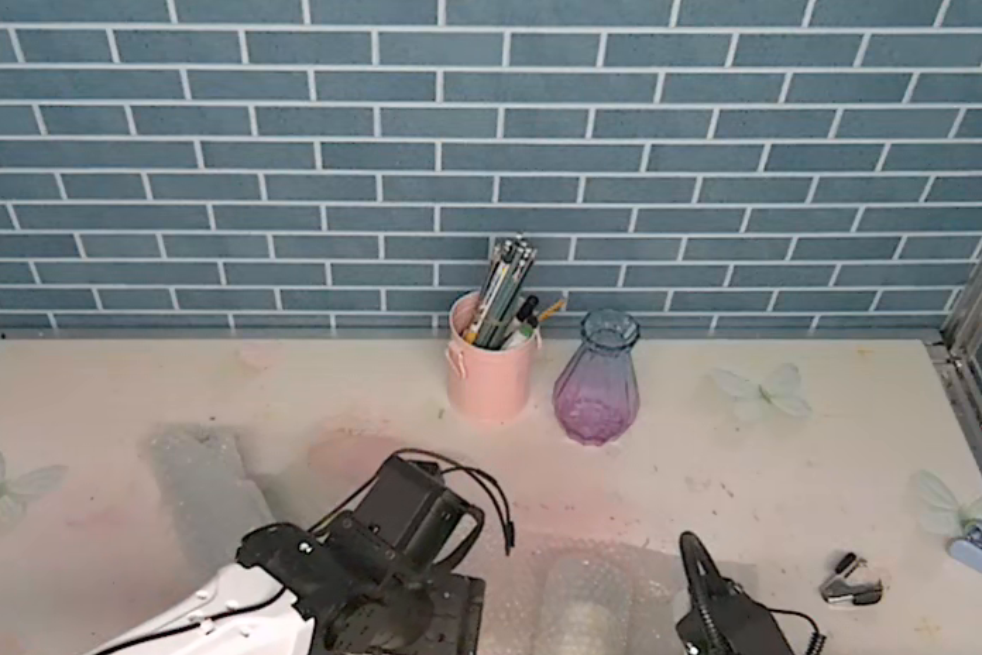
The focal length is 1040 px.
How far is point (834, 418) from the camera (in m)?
1.17
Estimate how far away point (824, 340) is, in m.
1.27
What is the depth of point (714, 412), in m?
1.18
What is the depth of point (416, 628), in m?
0.75
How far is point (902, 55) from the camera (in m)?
1.00
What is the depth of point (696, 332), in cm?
127.2
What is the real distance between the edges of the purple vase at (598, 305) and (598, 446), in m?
0.15
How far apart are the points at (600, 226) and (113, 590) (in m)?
0.64
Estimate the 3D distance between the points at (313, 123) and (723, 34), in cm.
40.5
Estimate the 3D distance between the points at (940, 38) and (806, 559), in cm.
51.3
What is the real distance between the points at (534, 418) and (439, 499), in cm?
49.6
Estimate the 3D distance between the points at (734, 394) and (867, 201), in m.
0.25
